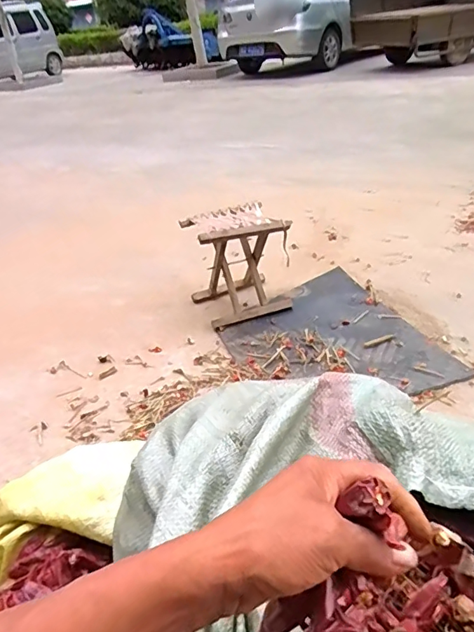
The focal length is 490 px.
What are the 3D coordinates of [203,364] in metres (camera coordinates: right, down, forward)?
(-0.100, 0.141, 1.445)

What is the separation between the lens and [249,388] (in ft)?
2.141

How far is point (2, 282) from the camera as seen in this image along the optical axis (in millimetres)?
2080

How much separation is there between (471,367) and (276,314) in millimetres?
600

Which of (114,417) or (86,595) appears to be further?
(114,417)

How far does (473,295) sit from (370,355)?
1.573 feet

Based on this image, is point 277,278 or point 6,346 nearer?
point 6,346

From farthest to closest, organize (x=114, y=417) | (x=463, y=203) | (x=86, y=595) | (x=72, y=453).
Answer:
(x=463, y=203) > (x=114, y=417) > (x=72, y=453) > (x=86, y=595)

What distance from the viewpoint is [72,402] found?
134.9 centimetres

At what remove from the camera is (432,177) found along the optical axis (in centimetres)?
251.6

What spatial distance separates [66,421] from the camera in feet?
4.209

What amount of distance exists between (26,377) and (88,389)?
0.740ft

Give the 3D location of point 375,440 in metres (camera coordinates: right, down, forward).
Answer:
(0.137, 0.124, 0.488)

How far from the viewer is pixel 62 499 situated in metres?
0.834

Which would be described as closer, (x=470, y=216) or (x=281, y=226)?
(x=281, y=226)

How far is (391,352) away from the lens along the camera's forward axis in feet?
4.573

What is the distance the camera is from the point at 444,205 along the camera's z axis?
2.241m

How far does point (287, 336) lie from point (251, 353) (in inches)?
5.09

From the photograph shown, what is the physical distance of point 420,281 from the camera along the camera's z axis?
5.657 ft

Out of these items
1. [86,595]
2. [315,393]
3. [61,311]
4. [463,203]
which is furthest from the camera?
[463,203]

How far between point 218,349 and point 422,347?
59.1cm

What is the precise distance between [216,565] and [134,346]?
1.304 meters

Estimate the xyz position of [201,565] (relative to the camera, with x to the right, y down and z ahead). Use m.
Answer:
(-0.019, 0.132, 0.261)
